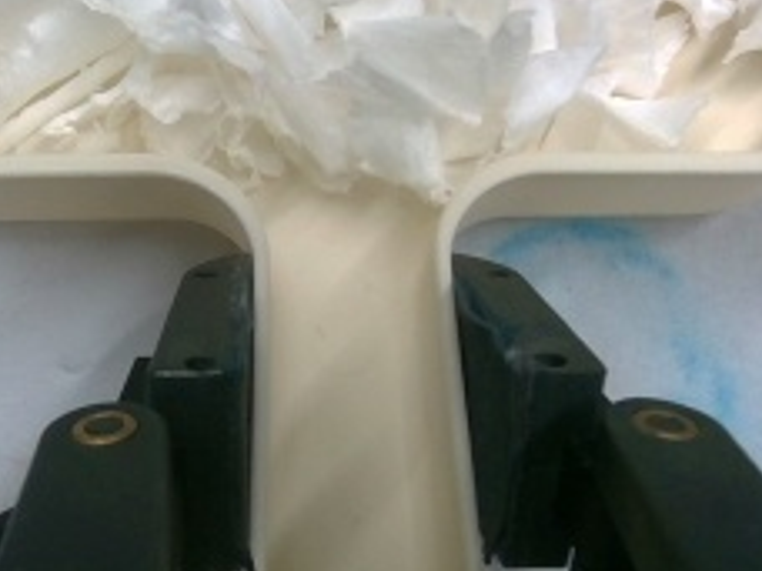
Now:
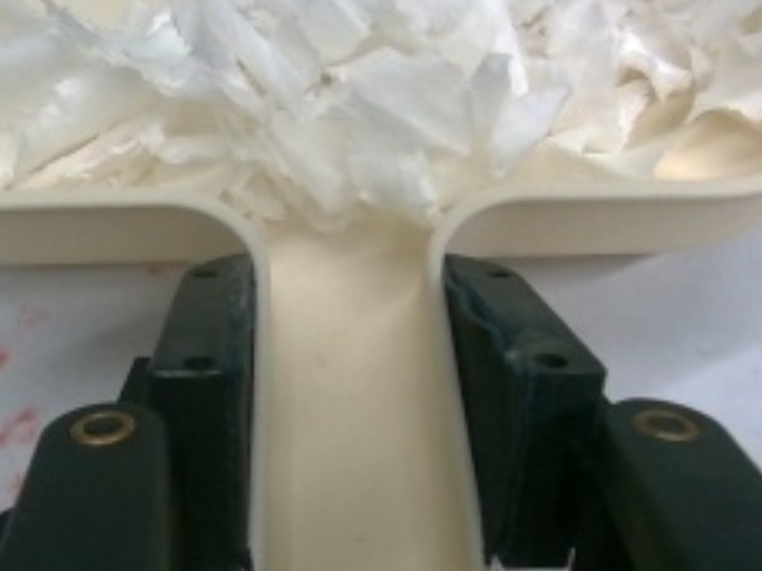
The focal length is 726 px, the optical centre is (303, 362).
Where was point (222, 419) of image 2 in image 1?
on the gripper
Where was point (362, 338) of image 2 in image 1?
moved
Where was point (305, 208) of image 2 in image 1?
moved
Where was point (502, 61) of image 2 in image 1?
moved
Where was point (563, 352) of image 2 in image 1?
on the gripper
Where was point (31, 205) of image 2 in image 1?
moved
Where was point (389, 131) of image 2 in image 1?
moved
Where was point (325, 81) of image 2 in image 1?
moved
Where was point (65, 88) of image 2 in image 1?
moved
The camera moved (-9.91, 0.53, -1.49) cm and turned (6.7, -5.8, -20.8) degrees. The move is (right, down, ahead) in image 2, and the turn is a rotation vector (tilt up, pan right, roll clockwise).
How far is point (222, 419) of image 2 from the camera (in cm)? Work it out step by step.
Match in image 1: it moves with the camera, so can't triangulate
Depth ~ 7.0 cm
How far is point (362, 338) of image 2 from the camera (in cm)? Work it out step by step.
Match in image 1: it moved, so can't triangulate
Depth ~ 10.0 cm
